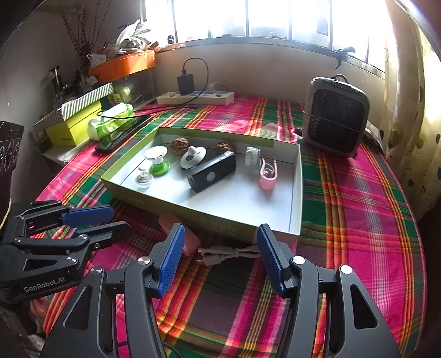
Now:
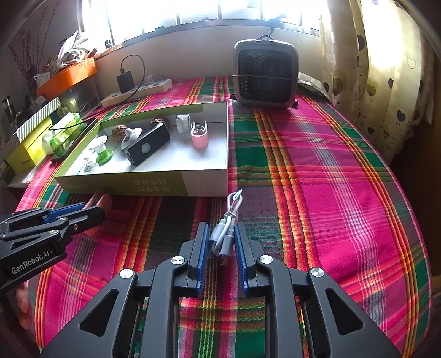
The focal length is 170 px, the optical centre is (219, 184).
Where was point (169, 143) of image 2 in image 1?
[234, 174]
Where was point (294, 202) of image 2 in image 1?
hidden
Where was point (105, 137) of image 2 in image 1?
[165, 149]
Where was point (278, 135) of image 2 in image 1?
[338, 190]
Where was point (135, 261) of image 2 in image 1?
[186, 296]
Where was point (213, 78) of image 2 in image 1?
[276, 101]
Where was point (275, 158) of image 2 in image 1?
[332, 217]
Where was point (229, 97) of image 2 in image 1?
[294, 130]
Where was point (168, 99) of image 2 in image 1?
[231, 116]
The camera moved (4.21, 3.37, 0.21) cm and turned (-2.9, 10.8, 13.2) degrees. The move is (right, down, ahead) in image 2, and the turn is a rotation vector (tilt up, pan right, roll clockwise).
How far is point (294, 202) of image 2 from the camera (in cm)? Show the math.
Match in image 1: hidden, so can't triangulate
Depth by eye ≈ 15.0 cm
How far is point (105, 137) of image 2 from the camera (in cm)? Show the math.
Match in image 1: (165, 149)
Lens distortion: too large to triangulate
Depth by eye ≈ 20.5 cm
